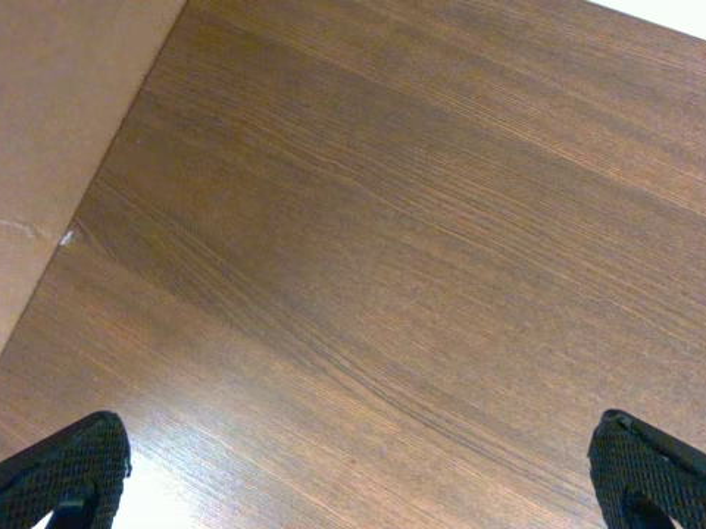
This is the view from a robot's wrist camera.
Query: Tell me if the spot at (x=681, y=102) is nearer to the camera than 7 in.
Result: no
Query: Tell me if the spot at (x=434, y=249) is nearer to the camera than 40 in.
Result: yes
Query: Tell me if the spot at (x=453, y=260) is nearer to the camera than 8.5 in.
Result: no
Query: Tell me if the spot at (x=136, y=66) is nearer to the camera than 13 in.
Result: no
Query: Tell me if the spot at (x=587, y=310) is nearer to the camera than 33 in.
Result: yes
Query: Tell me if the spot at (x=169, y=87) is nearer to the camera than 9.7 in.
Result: no
